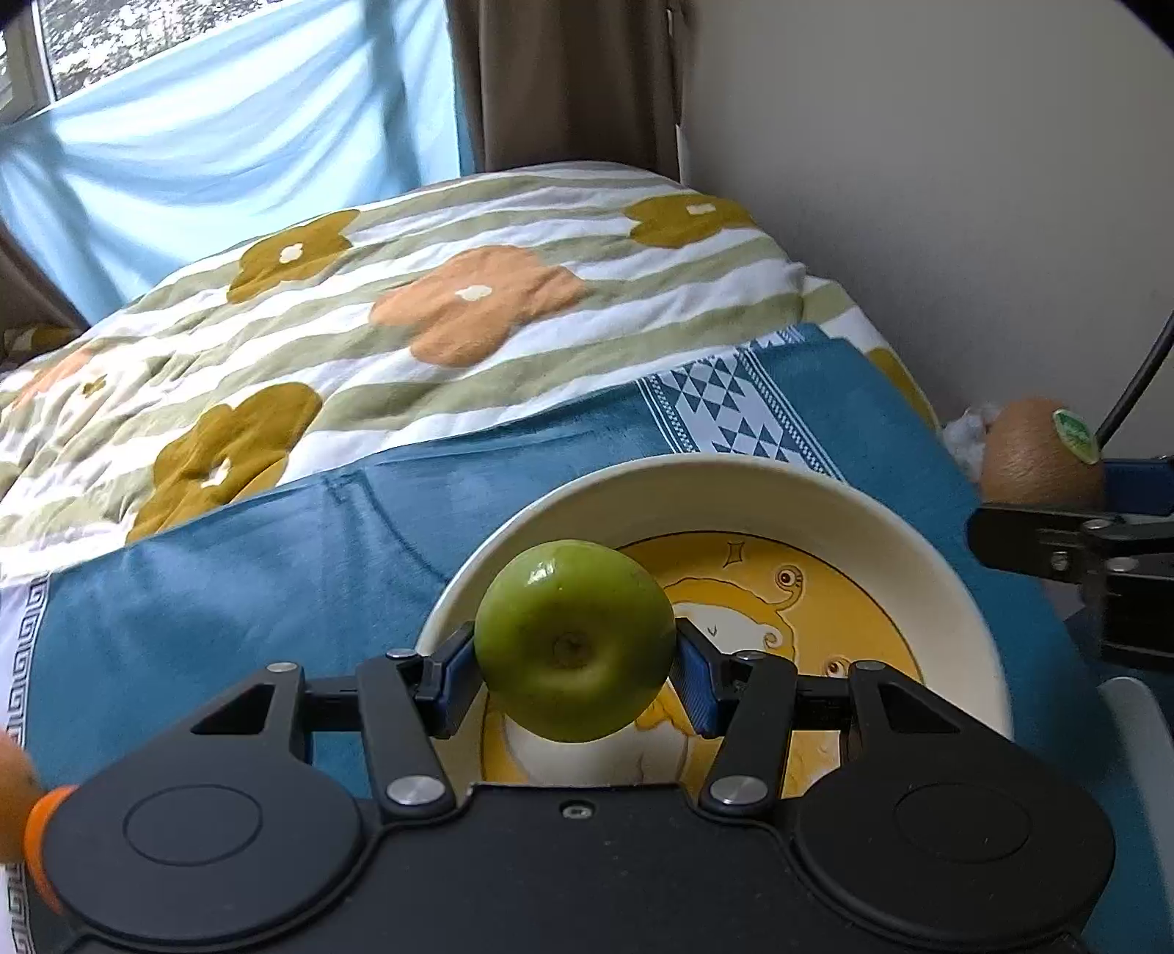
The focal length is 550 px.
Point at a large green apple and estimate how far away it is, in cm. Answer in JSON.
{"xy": [577, 627], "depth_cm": 12.0}
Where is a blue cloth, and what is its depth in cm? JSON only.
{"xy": [275, 120], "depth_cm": 94.3}
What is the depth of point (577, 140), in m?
1.133
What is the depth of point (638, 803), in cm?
6.2
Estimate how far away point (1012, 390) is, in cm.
58.6
